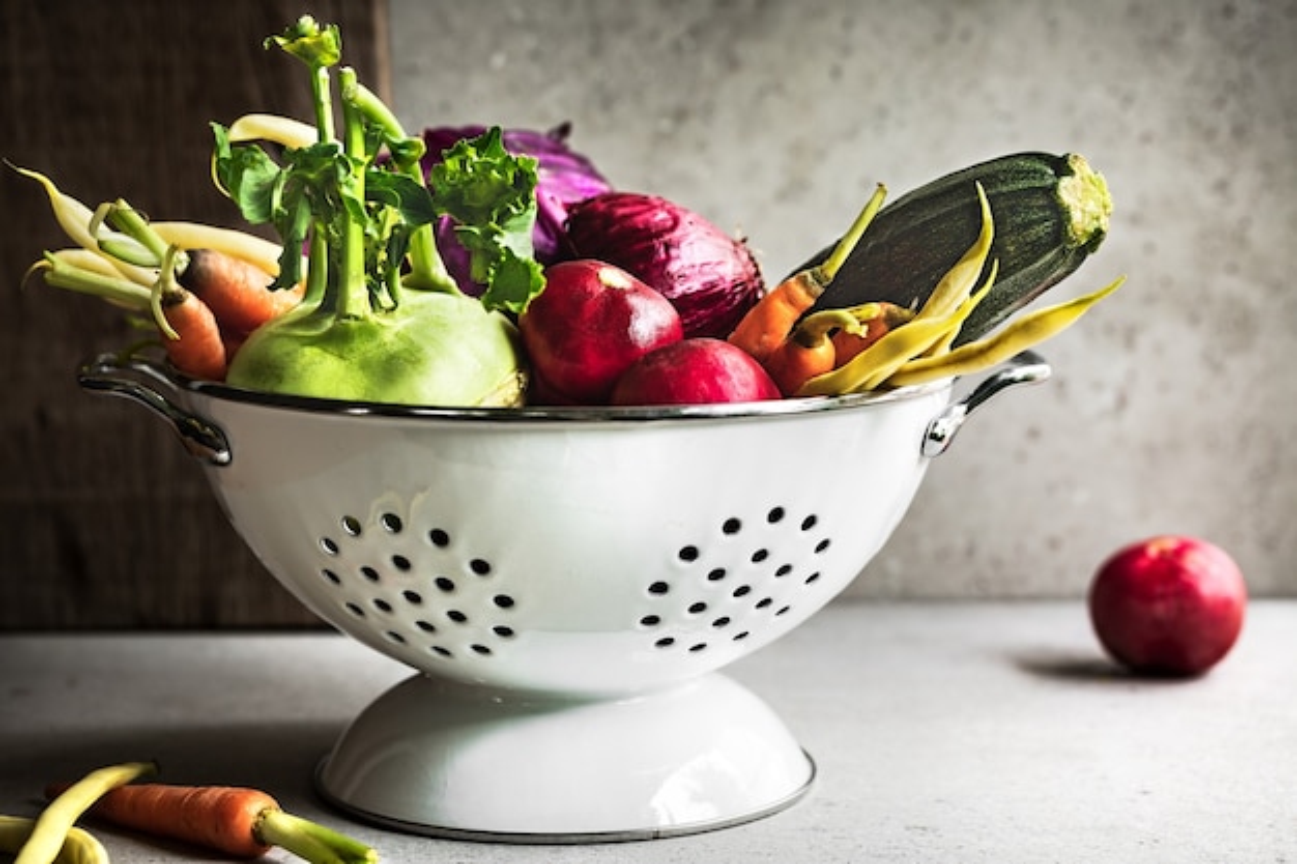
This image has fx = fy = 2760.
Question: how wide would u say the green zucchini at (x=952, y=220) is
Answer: ~5.1 cm

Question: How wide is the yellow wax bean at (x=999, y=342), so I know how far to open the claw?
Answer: ~0.9 cm

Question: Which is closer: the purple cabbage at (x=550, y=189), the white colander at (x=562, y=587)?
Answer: the white colander

